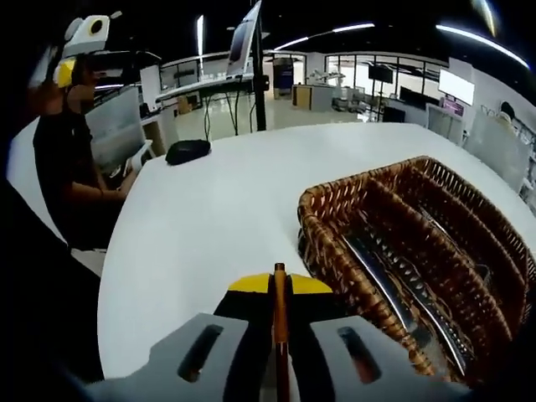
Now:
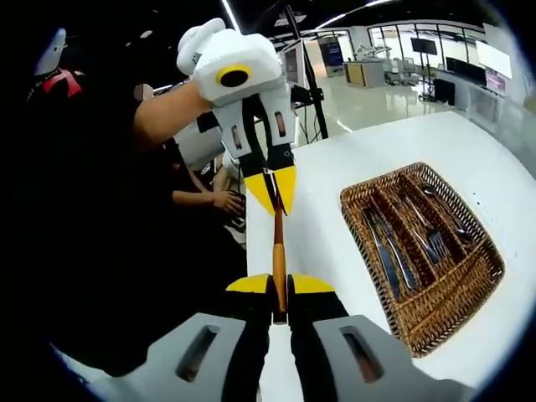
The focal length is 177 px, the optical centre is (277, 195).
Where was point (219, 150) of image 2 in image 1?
[134, 150]
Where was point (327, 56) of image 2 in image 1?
[278, 78]
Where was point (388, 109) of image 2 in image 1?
hidden
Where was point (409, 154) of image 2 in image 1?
[391, 153]
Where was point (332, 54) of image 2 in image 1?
[283, 77]
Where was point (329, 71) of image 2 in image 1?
[276, 93]
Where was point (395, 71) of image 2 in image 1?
[344, 98]
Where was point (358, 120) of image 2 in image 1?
hidden
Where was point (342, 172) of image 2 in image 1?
[290, 171]
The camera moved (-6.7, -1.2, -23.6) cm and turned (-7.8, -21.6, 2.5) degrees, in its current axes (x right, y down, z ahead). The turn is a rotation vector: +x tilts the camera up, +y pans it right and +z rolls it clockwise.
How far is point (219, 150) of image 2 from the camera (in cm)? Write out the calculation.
Same point in image 1: (134, 150)
Lens distortion: too large to triangulate
Depth by eye ~ 111.0 cm
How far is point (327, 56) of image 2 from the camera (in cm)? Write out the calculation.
Same point in image 1: (278, 78)
Lens distortion: too large to triangulate
Depth by eye ~ 473.2 cm
